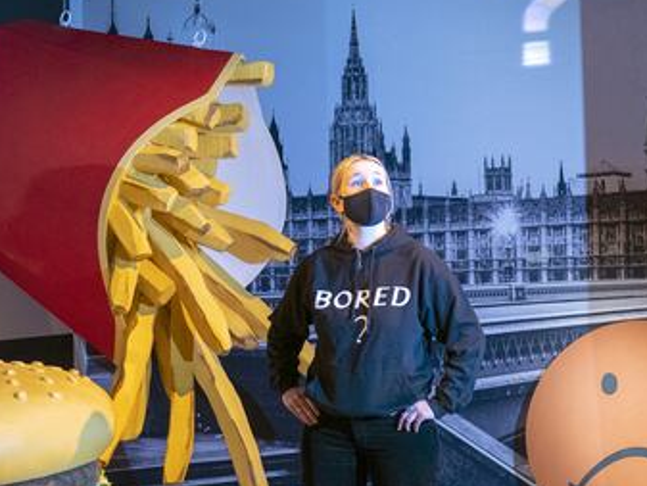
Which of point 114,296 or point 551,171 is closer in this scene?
point 114,296

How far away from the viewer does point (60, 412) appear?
2.41 meters

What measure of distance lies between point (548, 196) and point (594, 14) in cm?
65

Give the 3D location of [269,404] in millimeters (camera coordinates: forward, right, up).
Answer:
(4261, -205, -619)

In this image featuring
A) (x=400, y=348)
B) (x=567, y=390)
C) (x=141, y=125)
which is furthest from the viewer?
(x=567, y=390)

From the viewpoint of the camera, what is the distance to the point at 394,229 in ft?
8.55

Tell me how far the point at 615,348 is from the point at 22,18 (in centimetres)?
250

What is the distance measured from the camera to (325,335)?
8.18ft

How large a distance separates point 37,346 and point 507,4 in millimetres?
2164

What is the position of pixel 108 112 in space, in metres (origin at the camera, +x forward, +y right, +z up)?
(3.16, -0.60, 0.37)

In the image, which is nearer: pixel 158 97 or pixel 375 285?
pixel 375 285

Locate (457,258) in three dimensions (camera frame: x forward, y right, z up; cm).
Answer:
(402, 49, -6)

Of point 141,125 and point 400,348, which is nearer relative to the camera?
point 400,348

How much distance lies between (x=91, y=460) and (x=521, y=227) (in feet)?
6.39

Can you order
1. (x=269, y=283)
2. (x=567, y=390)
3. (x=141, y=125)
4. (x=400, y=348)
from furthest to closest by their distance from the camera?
(x=269, y=283), (x=567, y=390), (x=141, y=125), (x=400, y=348)

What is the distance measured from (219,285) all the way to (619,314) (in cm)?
140

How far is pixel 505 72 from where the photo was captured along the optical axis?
3955 mm

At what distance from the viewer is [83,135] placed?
124 inches

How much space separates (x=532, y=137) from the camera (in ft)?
12.8

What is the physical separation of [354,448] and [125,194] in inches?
43.2

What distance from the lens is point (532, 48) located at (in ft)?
12.9

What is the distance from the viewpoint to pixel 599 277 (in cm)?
382

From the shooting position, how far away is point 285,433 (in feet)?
13.9
